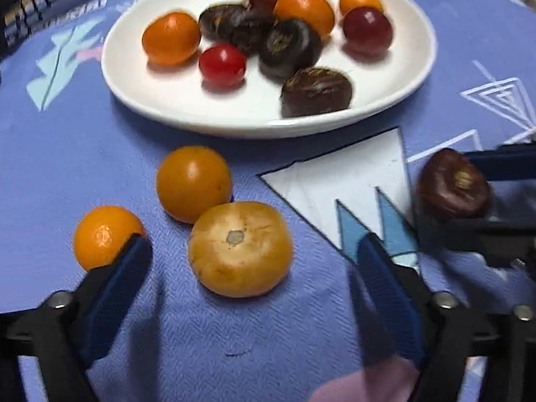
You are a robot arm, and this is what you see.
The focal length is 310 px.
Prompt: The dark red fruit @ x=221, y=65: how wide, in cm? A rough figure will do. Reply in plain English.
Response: The dark red fruit @ x=221, y=65 is approximately 3 centimetres in width.

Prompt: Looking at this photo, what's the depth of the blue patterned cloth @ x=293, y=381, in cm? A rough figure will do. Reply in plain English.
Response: The blue patterned cloth @ x=293, y=381 has a depth from the camera of 10 centimetres.

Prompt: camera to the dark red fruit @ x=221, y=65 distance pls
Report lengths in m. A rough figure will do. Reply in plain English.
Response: Along the camera's viewing axis, the dark red fruit @ x=221, y=65 is 0.18 metres out.

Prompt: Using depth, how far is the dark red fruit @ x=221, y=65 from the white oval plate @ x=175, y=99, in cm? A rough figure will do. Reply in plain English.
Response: The distance from the dark red fruit @ x=221, y=65 to the white oval plate @ x=175, y=99 is 4 centimetres.

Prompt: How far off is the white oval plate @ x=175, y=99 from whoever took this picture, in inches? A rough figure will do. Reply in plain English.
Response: From where the picture was taken, the white oval plate @ x=175, y=99 is about 8 inches away.

